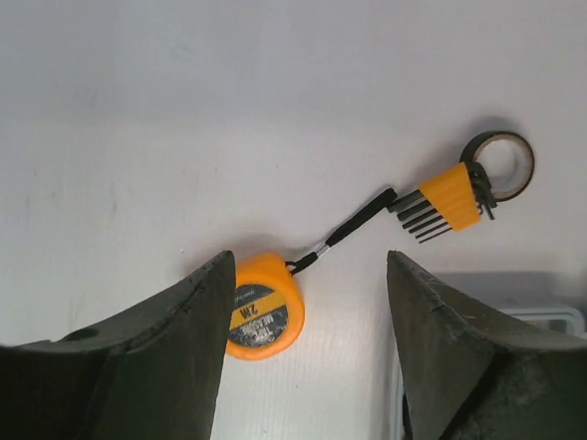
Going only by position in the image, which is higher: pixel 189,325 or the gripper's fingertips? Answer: The gripper's fingertips
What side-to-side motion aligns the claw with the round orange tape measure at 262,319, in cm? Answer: 2.9 left
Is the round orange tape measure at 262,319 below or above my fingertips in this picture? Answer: Below
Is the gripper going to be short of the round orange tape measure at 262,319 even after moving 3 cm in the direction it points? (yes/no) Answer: No
